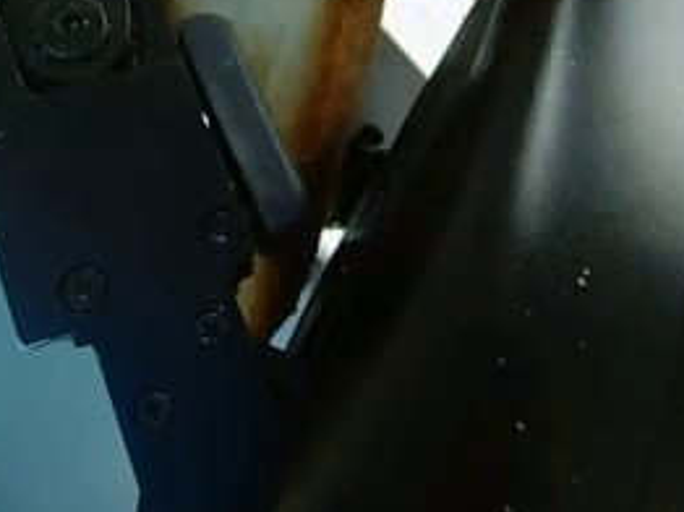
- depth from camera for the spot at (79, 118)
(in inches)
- The distance from the camera to the spot at (79, 118) is 3 inches.
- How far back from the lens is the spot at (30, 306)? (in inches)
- Seen from the camera, the spot at (30, 306) lies at a depth of 3 inches.
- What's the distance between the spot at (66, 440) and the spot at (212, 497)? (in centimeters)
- The spot at (66, 440) and the spot at (212, 497) are 18 centimeters apart.
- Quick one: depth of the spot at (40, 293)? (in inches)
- Seen from the camera, the spot at (40, 293) lies at a depth of 3 inches.
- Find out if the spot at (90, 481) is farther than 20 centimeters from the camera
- Yes
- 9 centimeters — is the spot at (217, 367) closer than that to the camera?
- Yes
